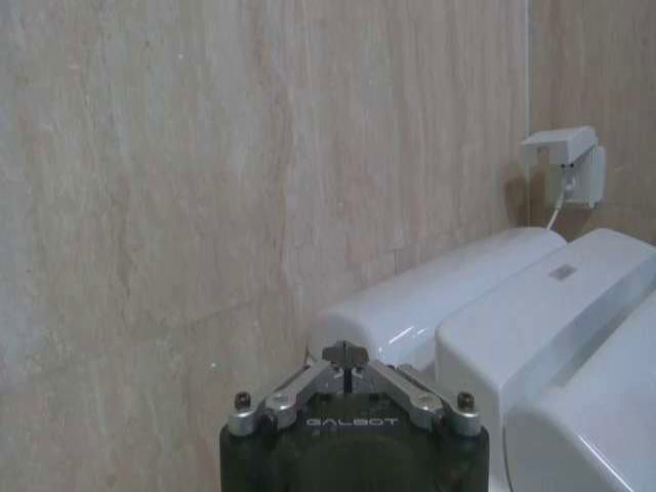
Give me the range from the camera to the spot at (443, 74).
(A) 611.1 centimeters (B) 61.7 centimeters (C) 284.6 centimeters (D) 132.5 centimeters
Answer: (B)
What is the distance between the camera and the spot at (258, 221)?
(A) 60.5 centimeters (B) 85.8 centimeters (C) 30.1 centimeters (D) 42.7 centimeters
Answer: (D)
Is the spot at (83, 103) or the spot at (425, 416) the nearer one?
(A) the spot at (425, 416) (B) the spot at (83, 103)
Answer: (A)
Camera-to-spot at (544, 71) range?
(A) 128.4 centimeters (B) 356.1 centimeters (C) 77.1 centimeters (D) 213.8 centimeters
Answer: (C)
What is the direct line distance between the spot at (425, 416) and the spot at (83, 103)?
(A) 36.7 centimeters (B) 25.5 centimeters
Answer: (A)
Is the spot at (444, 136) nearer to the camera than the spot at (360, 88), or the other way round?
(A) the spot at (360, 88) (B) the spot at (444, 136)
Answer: (A)
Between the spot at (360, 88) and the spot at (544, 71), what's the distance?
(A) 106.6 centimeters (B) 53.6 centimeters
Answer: (B)
